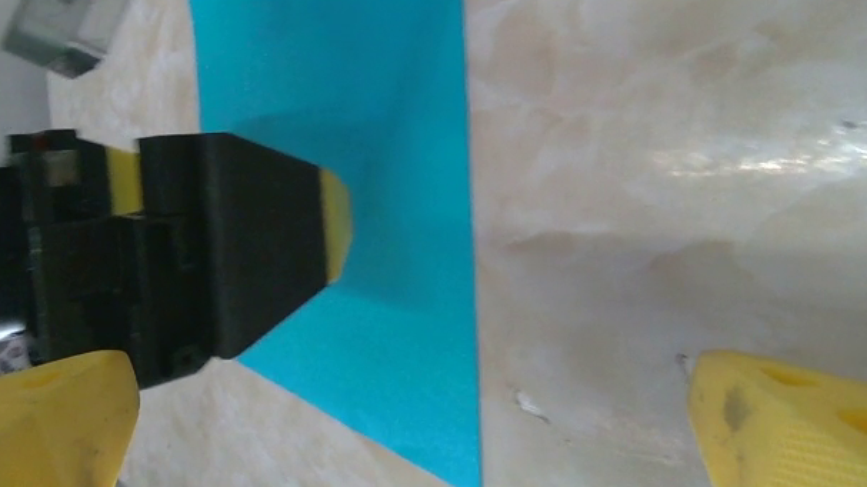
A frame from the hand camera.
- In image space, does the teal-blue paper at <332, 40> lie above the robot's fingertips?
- yes
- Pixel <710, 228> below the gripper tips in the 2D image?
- no
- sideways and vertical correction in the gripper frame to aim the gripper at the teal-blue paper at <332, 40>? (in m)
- 0.030m to the left, 0.022m up
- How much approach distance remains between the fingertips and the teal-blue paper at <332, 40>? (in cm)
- about 14.6cm
